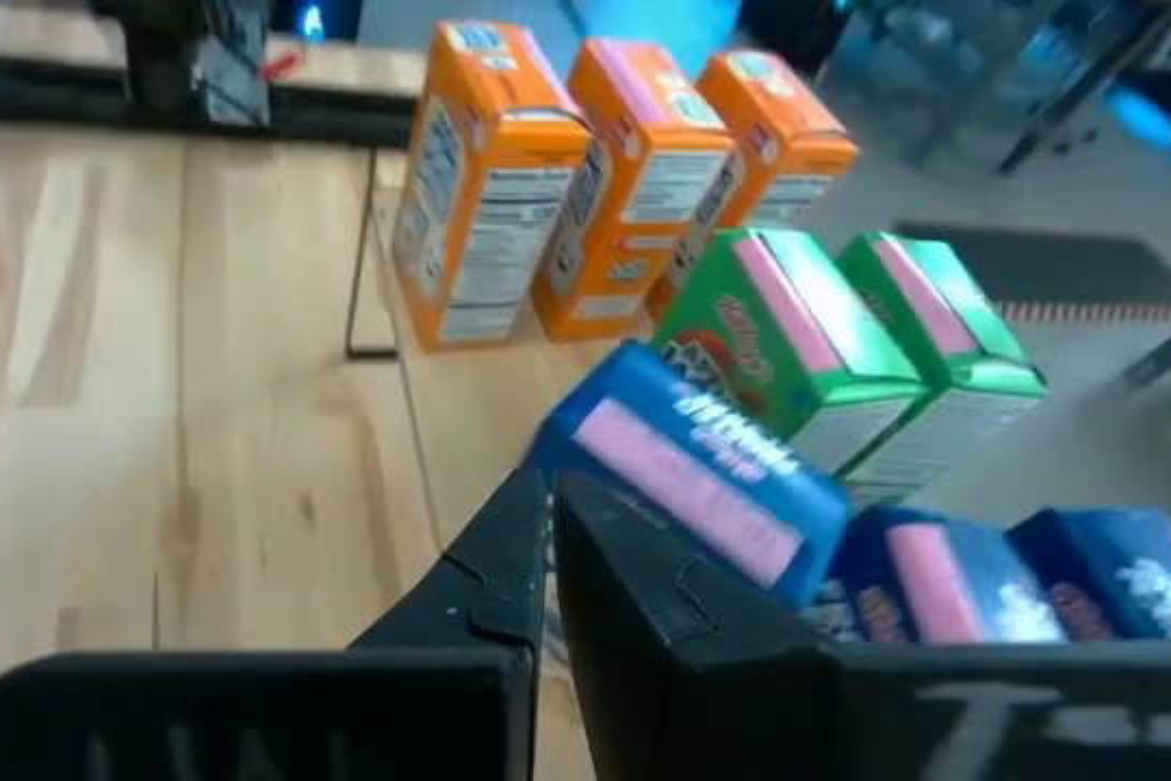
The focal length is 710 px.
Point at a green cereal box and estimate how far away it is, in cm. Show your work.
Location: (770, 335)
Endpoints: (694, 269), (903, 413)
Apparent size = √((903 - 694)² + (413 - 269)²) = 254 px
True size ≈ 8.1 cm
Distance = focal length · true size / apparent size = 710 · 8.1 / 254 = 22.6 cm
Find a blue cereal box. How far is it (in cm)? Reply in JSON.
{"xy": [1109, 556], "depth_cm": 18.4}
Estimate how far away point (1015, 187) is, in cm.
297.9
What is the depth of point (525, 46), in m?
0.272
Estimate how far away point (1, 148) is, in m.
0.547
